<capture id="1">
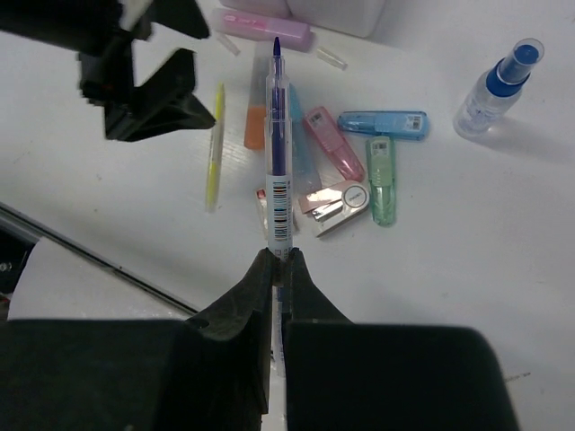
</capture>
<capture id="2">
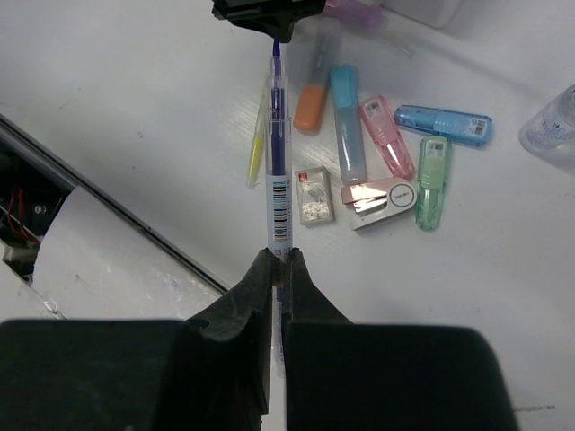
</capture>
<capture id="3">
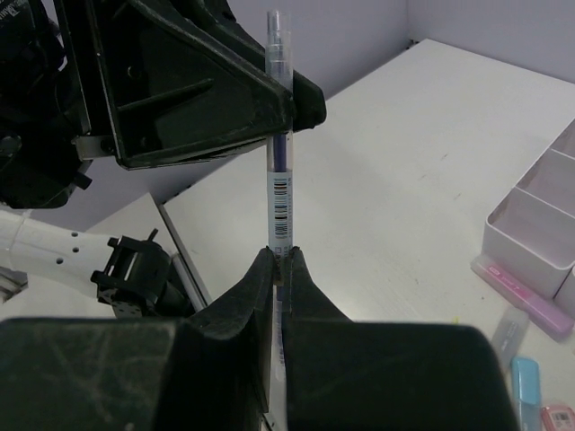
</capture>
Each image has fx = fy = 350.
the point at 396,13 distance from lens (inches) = 31.4
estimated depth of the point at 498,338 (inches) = 14.7
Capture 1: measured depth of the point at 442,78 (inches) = 13.4
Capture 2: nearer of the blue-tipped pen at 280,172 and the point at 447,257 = blue-tipped pen at 280,172
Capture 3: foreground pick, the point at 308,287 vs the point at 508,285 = point at 308,287
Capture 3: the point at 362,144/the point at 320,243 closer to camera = point at 320,243
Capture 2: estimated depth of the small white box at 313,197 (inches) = 13.5
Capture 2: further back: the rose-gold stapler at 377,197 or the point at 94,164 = point at 94,164
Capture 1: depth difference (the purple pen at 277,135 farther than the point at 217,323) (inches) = 2.1
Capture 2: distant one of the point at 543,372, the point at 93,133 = point at 93,133
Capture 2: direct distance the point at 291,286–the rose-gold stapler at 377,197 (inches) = 9.2
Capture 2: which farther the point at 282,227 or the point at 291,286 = point at 282,227
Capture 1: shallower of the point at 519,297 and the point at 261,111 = point at 519,297
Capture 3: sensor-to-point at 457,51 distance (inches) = 29.1
